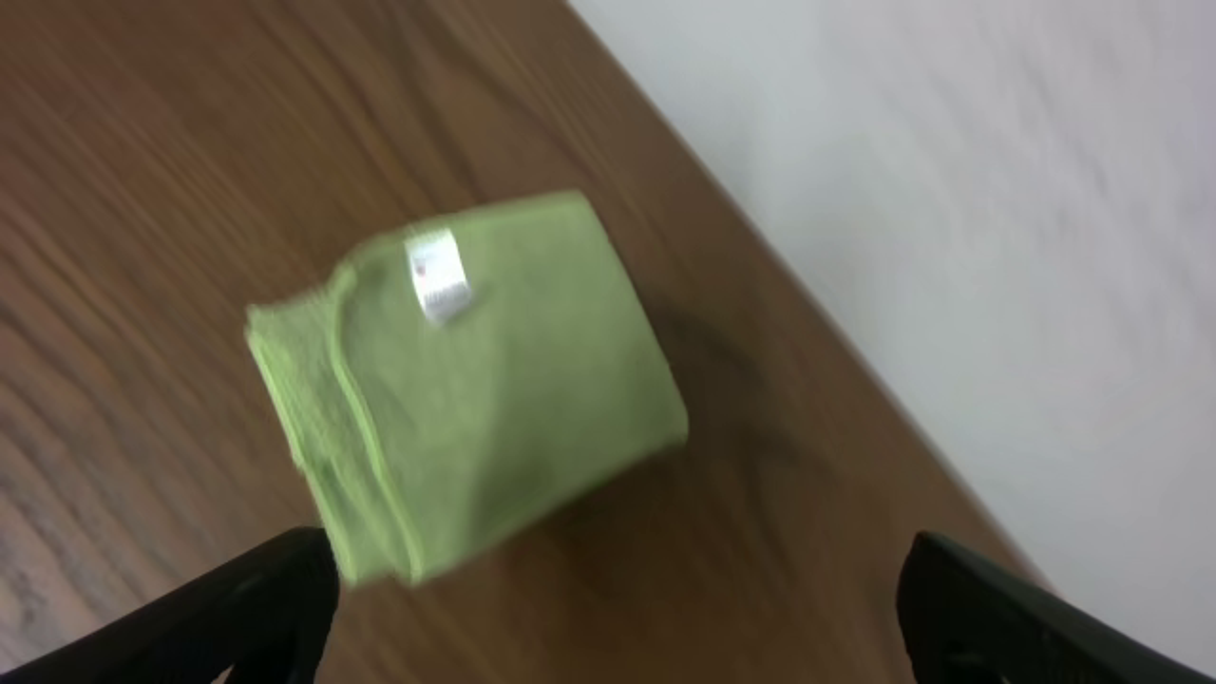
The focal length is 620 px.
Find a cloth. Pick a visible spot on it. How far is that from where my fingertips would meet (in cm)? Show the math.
Where the fingertips would meet: at (607, 561), depth ≈ 9.5 cm
Cloth: at (462, 418), depth ≈ 23.1 cm
Ahead = object depth - fingertip depth = 23.1 - 9.5 = 13.6 cm
Right of the fingertips ≈ -5.5 cm
Down from the fingertips ≈ -0.5 cm
Distance = √(ahead² + right² + down²) = √(13.6² + (-5.5)² + (-0.5)²) = 14.7 cm
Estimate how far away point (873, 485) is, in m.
0.353
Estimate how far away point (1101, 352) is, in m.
0.313
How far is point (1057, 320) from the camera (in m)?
0.315
